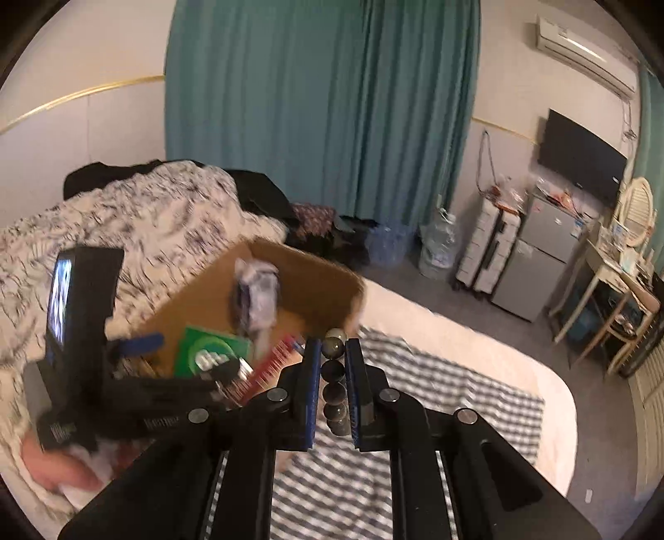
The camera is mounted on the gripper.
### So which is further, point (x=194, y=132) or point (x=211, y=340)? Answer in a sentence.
Point (x=194, y=132) is further away.

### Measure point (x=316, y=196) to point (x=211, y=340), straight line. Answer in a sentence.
I get 71.3 in.

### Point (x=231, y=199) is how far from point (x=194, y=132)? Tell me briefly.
~26.4 in

